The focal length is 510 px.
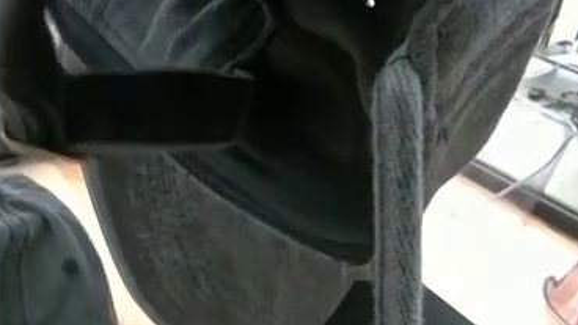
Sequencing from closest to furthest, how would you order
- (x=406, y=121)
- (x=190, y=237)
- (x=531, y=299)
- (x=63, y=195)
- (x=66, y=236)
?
(x=406, y=121), (x=190, y=237), (x=66, y=236), (x=531, y=299), (x=63, y=195)

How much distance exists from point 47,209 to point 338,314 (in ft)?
0.974

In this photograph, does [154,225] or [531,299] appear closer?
[154,225]

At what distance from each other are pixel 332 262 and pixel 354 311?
41 mm

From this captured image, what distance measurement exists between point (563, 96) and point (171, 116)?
11.813 feet

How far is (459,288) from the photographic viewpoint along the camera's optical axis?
419 millimetres

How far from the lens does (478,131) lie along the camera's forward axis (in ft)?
0.356

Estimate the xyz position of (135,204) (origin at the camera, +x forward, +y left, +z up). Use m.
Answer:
(0.155, 0.045, -0.013)

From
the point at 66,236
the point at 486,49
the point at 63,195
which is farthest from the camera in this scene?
the point at 63,195

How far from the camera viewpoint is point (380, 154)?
69 mm

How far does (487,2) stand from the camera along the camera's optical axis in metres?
0.086

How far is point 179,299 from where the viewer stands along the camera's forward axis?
15.5 centimetres

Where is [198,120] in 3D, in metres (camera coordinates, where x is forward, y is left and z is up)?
(0.130, 0.022, 0.010)

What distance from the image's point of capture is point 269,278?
0.139 meters

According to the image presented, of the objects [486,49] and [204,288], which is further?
[204,288]

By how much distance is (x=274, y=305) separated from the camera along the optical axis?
140 mm

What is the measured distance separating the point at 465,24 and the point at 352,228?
0.054 m

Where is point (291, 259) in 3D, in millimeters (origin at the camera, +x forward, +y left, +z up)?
(133, -1, -26)

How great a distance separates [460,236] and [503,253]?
0.043m

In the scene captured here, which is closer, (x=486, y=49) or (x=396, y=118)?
(x=396, y=118)

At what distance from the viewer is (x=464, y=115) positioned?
0.099 m

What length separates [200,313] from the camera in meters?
0.153

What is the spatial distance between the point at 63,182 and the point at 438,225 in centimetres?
37.5
